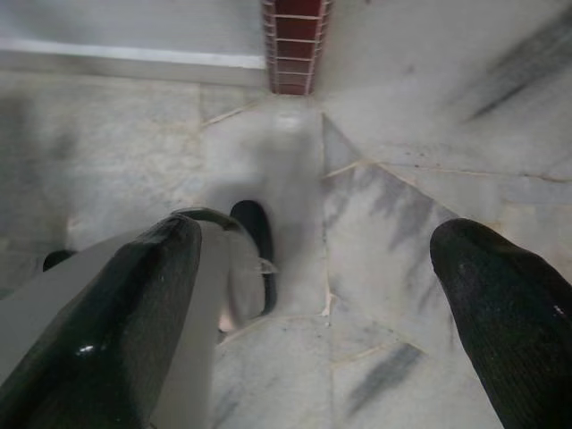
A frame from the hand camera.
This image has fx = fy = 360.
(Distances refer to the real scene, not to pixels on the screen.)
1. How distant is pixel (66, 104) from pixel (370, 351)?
0.691 m
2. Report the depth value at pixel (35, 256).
0.642 m
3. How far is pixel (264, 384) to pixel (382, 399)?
0.209 m
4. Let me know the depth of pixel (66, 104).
0.638 m
